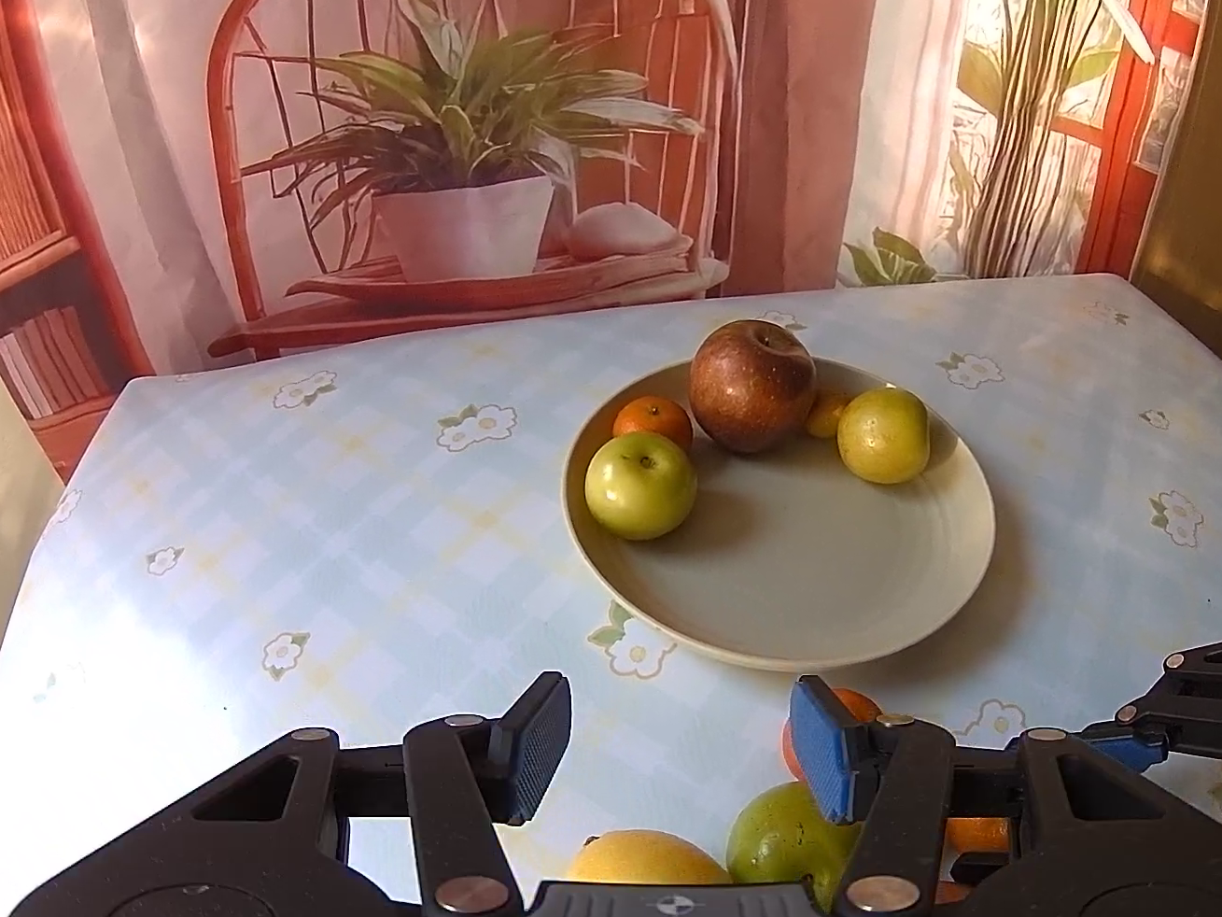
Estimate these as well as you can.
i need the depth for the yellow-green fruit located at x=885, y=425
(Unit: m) 0.313 m
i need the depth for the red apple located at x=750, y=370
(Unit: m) 0.312 m
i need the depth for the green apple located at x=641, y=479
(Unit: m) 0.286 m
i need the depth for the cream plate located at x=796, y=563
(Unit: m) 0.304 m
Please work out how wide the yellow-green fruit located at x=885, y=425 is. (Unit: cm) 4.4 cm
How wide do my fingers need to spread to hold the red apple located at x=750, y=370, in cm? 6.3 cm
